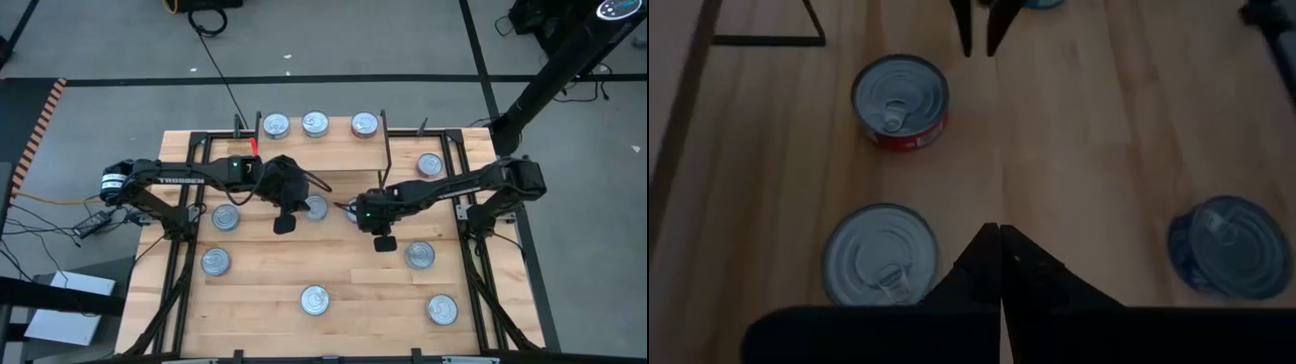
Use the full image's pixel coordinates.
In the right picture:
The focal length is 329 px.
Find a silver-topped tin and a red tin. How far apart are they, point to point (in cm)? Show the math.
Silver-topped tin: pixel (882, 252), depth ~ 24.1 cm
Red tin: pixel (900, 101), depth ~ 28.7 cm
Difference in the image plane ~ 12.3 cm
Depth difference = 28.7 - 24.1 = 4.6 cm
Straight-line distance = sqrt(difference in the image plane**2 + depth difference**2) = sqrt(12.3**2 + 4.6**2) = 13.1 cm
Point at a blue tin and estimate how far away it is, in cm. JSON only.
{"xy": [1229, 248], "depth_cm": 26.4}
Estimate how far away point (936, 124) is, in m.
0.285
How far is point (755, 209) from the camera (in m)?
0.274
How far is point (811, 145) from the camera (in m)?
0.298
